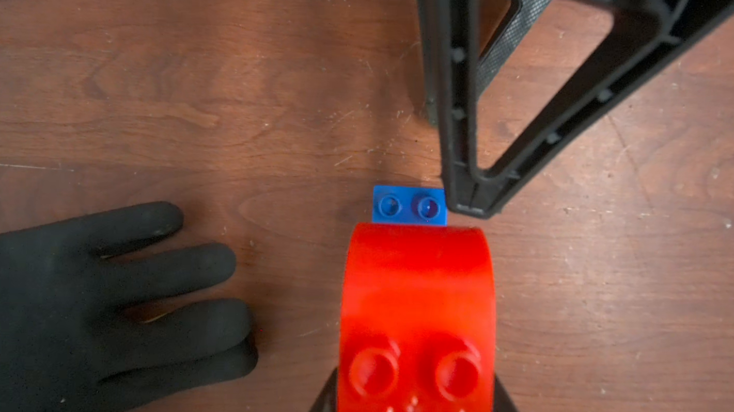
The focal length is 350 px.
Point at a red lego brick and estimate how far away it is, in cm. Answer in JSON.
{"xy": [414, 314], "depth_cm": 7.7}
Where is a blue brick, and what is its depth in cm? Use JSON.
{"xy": [409, 207], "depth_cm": 14.9}
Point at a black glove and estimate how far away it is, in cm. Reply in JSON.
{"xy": [60, 330], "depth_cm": 16.5}
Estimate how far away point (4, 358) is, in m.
0.159
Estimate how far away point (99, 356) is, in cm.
16.5
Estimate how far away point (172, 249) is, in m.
0.194
